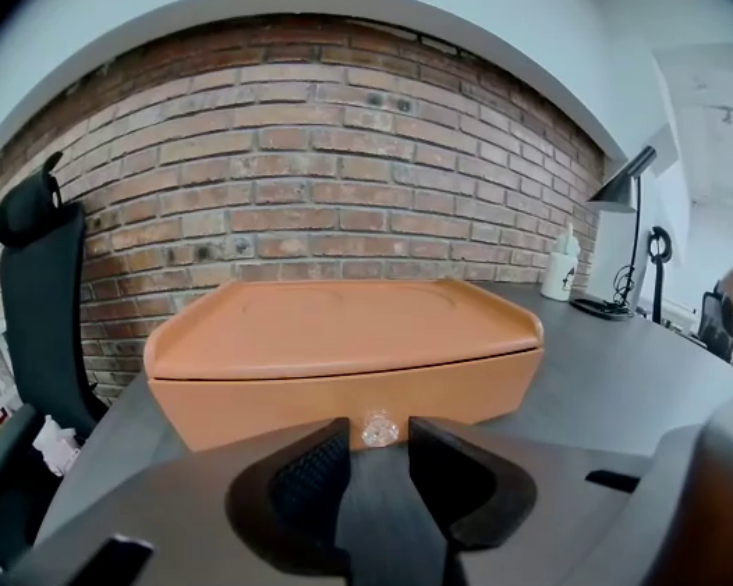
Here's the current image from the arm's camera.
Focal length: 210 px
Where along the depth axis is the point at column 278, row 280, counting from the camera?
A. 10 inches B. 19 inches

B

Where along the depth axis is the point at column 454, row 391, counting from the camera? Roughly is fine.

4 inches

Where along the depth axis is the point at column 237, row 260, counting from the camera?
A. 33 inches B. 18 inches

B

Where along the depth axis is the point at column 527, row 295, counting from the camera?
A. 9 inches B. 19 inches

B

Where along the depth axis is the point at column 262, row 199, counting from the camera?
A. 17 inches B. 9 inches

A

